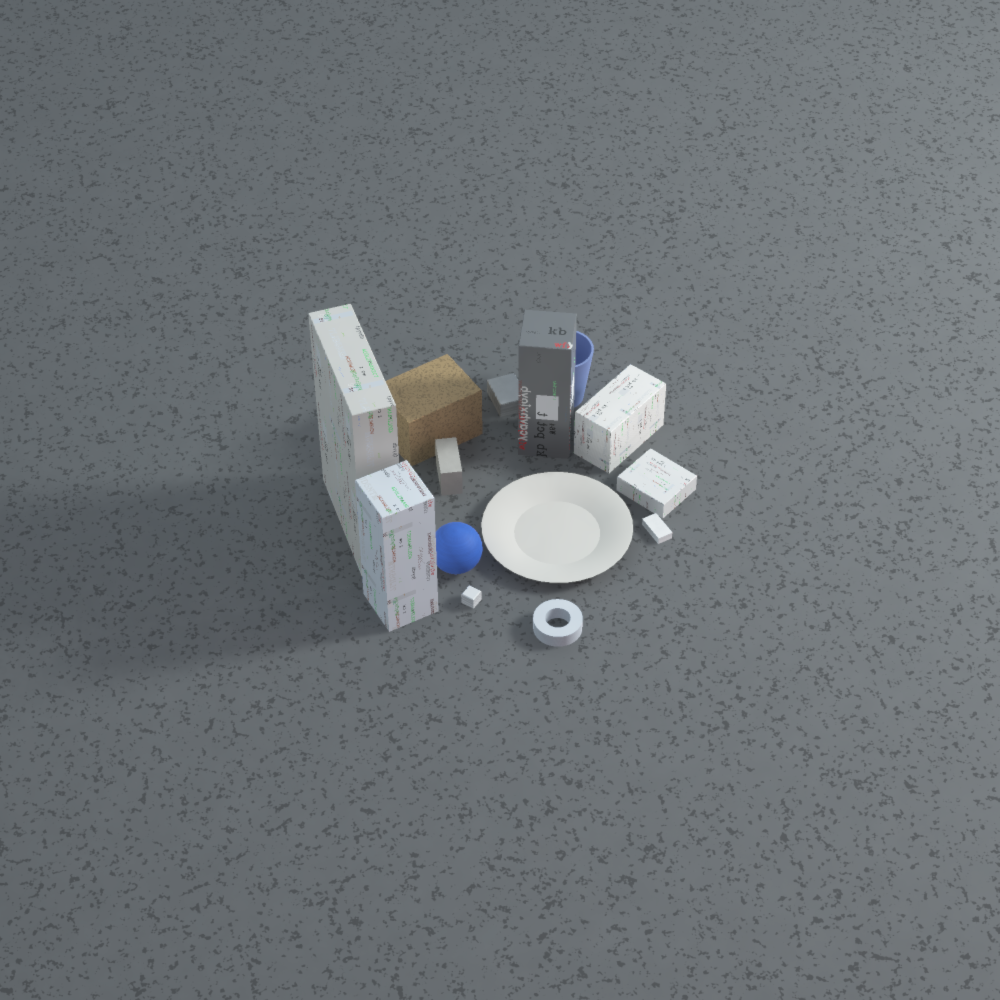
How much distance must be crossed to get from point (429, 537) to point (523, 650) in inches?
7.54

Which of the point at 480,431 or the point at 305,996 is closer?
the point at 305,996

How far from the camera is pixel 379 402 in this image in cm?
253.5

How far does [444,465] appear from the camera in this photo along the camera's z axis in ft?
9.250

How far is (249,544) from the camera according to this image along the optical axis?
109.48 inches

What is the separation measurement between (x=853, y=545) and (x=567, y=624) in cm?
40.3

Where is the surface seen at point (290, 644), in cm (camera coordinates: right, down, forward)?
(-26.0, 17.9, 266.4)

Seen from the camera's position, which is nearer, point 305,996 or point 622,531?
point 305,996

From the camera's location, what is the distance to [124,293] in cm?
312.4

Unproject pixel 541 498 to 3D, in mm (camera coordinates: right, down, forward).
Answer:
(55, -2, 2827)

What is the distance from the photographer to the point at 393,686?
2618 mm

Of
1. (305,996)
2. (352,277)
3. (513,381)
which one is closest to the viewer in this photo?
(305,996)

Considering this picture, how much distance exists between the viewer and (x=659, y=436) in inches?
114.79

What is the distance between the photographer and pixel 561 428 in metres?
2.846

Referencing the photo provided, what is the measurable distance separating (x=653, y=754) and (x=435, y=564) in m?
0.355

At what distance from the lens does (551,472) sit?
2846 millimetres

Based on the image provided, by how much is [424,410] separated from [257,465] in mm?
242

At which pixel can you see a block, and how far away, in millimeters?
(504, 394), 2938 millimeters
